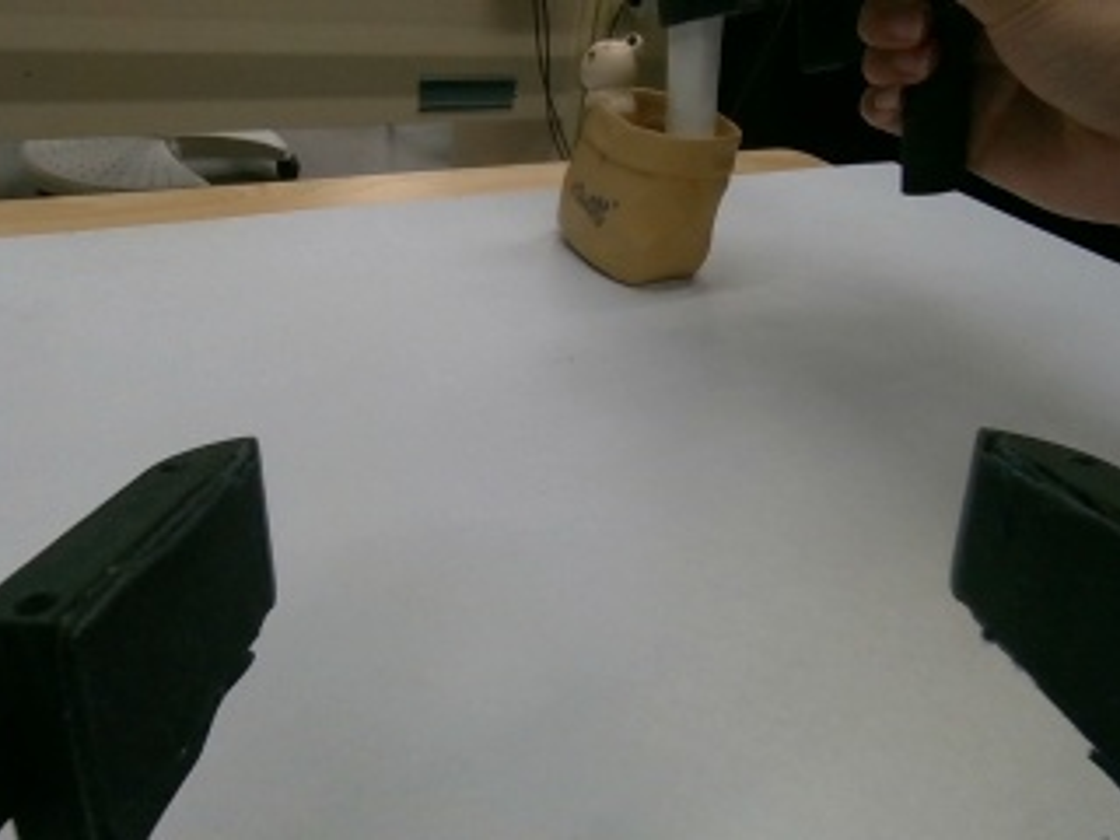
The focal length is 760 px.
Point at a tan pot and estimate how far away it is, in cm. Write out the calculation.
Pixel: (649, 176)
Endpoints: (571, 167), (716, 209)
Apparent size = √((716 - 571)² + (209 - 167)²) = 151 px
True size ≈ 7.5 cm
Depth = focal length · true size / apparent size = 760 · 7.5 / 151 = 37.7 cm
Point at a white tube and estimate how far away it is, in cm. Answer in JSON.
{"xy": [694, 40], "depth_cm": 33.9}
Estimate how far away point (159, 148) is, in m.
1.734
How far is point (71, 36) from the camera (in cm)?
115.5
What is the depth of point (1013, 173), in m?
0.297
